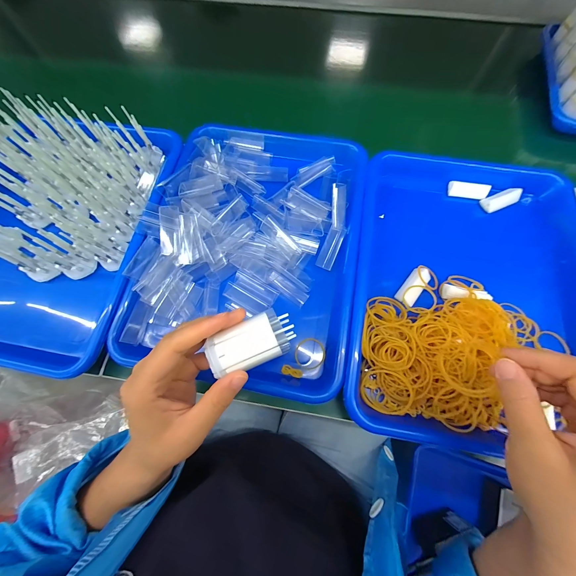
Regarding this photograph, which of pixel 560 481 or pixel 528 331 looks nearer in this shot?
pixel 560 481

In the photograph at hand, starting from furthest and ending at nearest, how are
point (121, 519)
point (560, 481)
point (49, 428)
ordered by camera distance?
1. point (49, 428)
2. point (121, 519)
3. point (560, 481)

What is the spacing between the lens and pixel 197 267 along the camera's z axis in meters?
0.29

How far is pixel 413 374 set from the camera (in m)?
0.24

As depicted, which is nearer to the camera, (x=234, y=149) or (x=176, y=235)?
(x=176, y=235)

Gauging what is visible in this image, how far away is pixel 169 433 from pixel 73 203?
315 mm

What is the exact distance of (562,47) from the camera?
390mm

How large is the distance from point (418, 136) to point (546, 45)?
1.01 m

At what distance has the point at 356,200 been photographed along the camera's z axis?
1.014 ft

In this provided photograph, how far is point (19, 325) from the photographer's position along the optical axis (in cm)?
27.4

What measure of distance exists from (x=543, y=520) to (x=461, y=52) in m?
1.64

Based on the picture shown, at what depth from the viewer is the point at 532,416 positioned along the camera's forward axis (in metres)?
0.16

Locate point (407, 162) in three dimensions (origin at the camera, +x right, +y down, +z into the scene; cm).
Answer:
(15.7, -16.5, 32.8)

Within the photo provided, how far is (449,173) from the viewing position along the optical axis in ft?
1.08

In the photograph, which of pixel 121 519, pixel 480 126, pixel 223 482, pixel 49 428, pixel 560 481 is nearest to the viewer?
pixel 560 481

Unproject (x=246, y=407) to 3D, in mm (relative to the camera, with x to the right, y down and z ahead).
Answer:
(-67, 189, 396)

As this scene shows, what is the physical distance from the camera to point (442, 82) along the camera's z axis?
122.9 centimetres

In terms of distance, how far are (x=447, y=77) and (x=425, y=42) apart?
19.9 centimetres

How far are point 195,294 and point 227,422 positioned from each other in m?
0.21

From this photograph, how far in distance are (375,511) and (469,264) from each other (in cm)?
31.0

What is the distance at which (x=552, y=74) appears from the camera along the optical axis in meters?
0.38

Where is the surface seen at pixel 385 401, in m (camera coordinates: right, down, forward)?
(0.097, 0.112, 0.248)

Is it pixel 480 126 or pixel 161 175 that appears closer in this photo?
pixel 161 175
